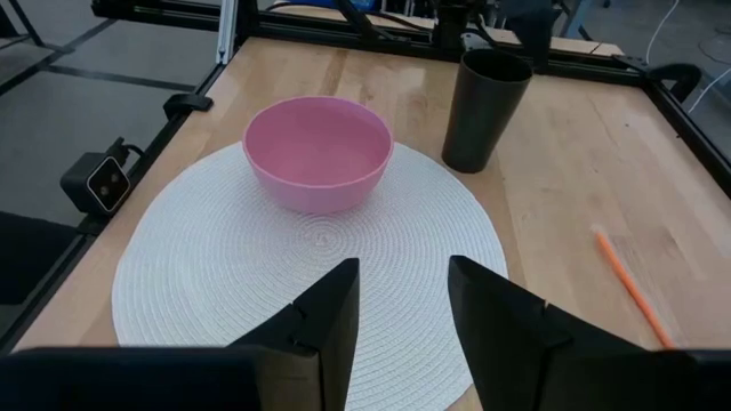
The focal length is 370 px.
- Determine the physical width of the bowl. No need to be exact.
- 14 centimeters.
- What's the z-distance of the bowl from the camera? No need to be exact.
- 43 centimeters.
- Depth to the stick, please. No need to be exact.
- 36 centimeters.
